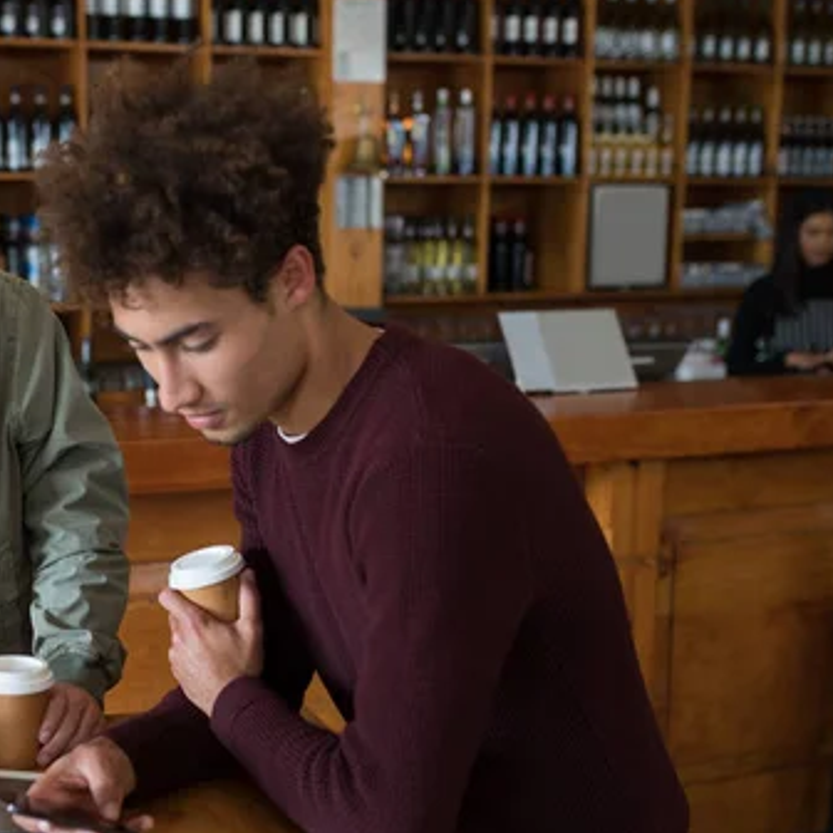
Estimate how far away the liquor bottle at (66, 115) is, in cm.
535.9
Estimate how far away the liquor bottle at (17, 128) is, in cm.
523.8
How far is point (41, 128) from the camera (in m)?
5.30
